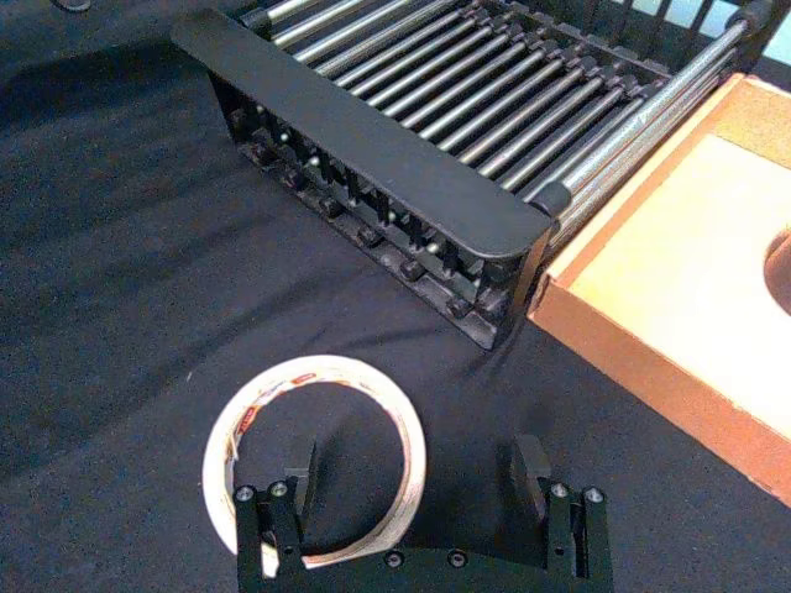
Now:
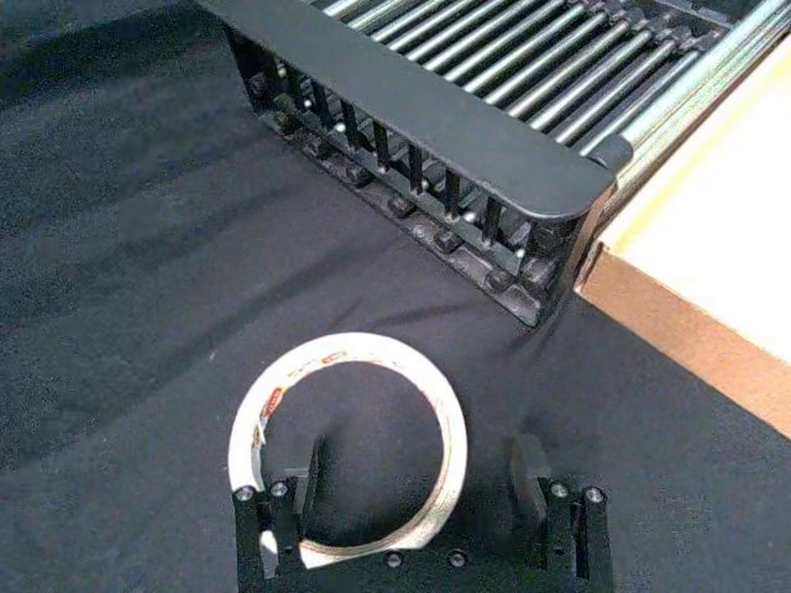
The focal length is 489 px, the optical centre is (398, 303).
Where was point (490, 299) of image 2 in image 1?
[450, 324]
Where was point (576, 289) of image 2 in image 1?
[529, 316]
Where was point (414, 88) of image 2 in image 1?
[377, 136]
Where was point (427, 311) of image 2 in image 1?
[392, 335]
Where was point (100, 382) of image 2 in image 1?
[81, 401]
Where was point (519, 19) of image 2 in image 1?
[480, 65]
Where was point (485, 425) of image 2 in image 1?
[443, 441]
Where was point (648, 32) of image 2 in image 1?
[599, 79]
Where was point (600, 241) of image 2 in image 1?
[547, 273]
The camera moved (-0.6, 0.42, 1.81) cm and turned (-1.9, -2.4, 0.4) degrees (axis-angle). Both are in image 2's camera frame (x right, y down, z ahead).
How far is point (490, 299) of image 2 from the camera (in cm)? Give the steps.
Match in image 1: (450, 324)
Lens distortion: small
With the camera's turn undone = (450, 324) rotated by (1.9, 2.4, -0.4) degrees = (471, 307)
Disparity in x = 471 − 490 = -19 px
Pixels from centre = 471 − 398 = 73 px
Depth = (focal length × move right − pixels from centre × move ahead) / disparity = (489 × (-0.6) − 73 × 1.81) / (-19) = (-293.4 − 132.13) / (-19) = -425.53 / (-19) = 22.4 cm
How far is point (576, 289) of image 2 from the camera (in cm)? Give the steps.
Match in image 1: (529, 316)
Lens distortion: small
With the camera's turn undone = (529, 316) rotated by (1.9, 2.4, -0.4) degrees = (551, 299)
Disparity in x = 551 − 576 = -25 px
Pixels from centre = 551 − 398 = 153 px
Depth = (focal length × move right − pixels from centre × move ahead) / disparity = (489 × (-0.6) − 153 × 1.81) / (-25) = (-293.4 − 276.93) / (-25) = -570.33 / (-25) = 22.8 cm
